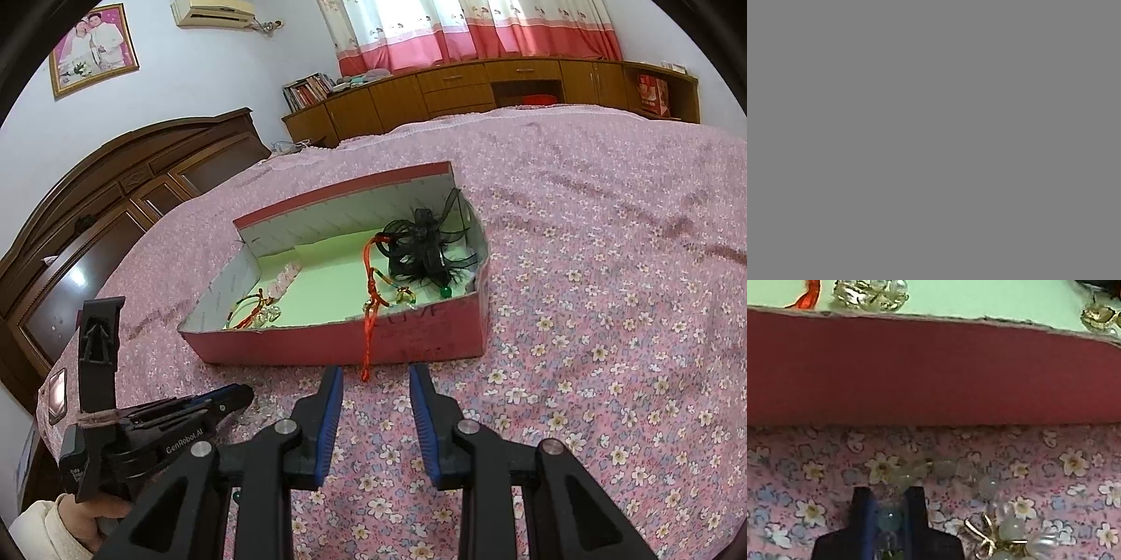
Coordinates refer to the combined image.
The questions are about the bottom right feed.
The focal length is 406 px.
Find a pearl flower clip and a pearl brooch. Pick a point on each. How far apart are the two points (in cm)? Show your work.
Pearl flower clip: at (1014, 542), depth ~ 11.2 cm
Pearl brooch: at (872, 292), depth ~ 15.8 cm
Gap in the image plane ~ 9.6 cm
Depth gap = 15.8 - 11.2 = 4.6 cm
Straight-line distance = sqrt(gap in the image plane**2 + depth gap**2) = sqrt(9.6**2 + 4.6**2) = 10.6 cm
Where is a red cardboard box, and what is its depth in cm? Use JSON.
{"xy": [958, 385], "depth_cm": 10.7}
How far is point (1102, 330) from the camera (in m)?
0.179
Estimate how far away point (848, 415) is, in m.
0.117
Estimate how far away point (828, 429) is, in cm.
12.4
